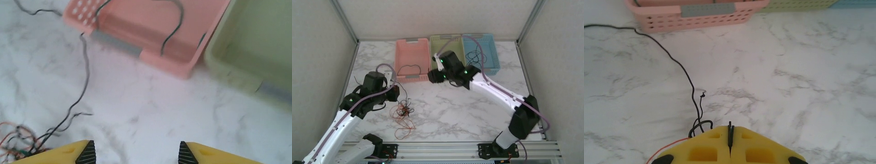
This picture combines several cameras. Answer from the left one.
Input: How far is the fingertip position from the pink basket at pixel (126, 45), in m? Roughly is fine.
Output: 0.18m
